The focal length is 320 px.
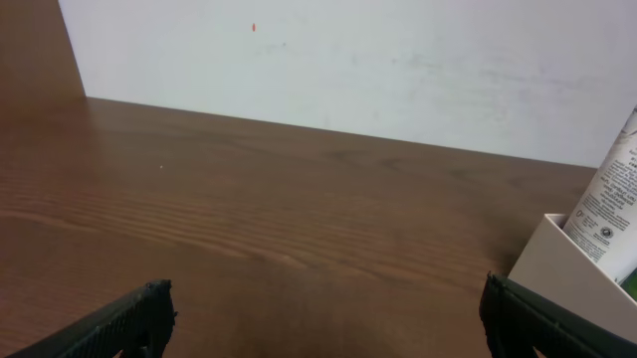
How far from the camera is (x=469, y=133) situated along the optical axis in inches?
23.24

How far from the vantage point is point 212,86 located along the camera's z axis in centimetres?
61.4

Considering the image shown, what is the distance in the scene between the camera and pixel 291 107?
2.012 ft

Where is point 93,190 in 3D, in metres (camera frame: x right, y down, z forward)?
(-0.285, 0.014, 0.400)

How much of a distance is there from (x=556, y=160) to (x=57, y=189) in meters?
0.790

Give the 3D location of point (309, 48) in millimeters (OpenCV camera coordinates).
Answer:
(-20, -225, 553)

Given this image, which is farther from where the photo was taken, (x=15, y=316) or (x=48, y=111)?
(x=48, y=111)

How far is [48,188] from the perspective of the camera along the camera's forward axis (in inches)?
15.60

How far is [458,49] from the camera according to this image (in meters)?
0.521

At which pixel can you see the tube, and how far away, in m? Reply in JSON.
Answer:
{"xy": [615, 203], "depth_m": 0.228}

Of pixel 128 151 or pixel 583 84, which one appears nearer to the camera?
pixel 128 151

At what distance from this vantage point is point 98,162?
0.454m

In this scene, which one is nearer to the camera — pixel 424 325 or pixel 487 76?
pixel 424 325

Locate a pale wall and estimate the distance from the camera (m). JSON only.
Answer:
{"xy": [378, 60], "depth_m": 0.547}

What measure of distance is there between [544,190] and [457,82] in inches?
8.81

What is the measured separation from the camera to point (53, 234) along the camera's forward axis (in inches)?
13.09

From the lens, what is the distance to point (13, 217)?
0.347 m

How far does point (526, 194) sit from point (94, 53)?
0.805 meters

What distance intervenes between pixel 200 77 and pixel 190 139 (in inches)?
5.68
